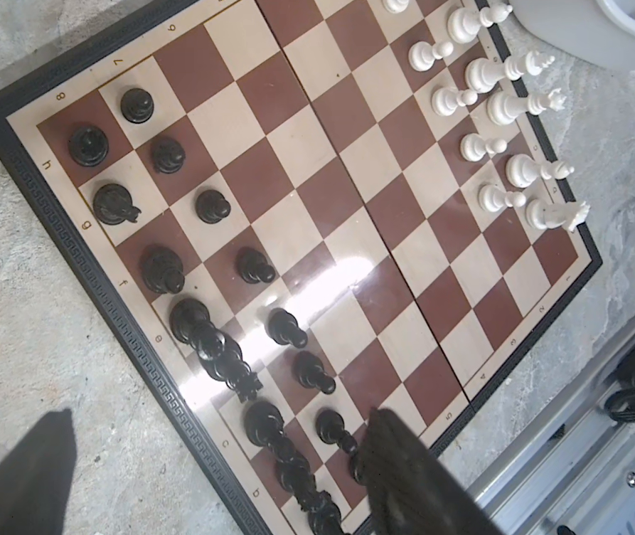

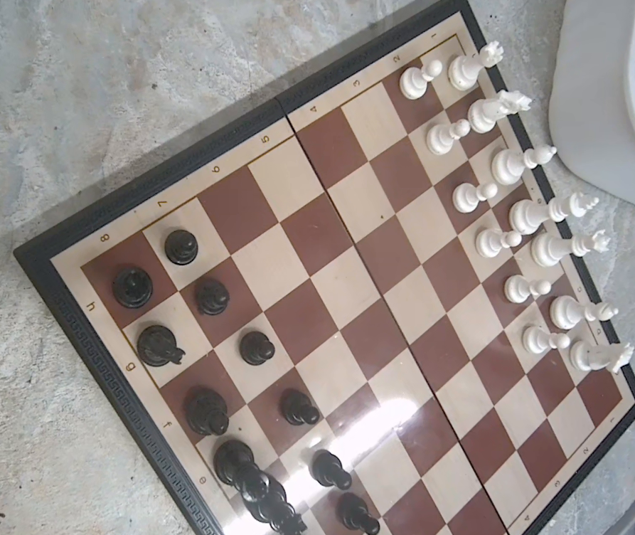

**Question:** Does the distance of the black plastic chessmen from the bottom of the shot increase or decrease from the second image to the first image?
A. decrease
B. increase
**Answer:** B.

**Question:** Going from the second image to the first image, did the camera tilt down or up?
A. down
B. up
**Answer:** A.

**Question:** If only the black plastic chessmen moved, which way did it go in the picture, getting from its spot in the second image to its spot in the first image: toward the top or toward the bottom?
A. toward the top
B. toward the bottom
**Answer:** A.

